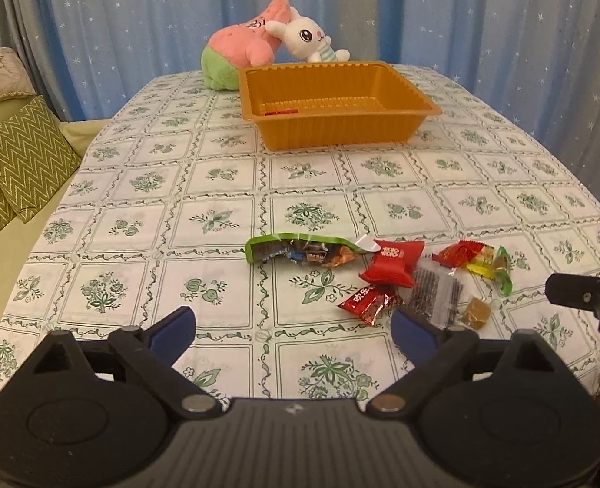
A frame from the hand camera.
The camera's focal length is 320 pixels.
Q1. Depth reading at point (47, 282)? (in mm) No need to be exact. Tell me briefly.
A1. The depth is 257 millimeters.

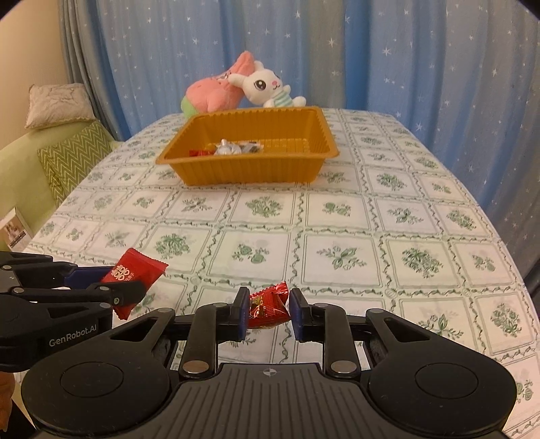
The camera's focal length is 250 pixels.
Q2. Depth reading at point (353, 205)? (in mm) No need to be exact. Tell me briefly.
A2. The depth is 334 millimeters.

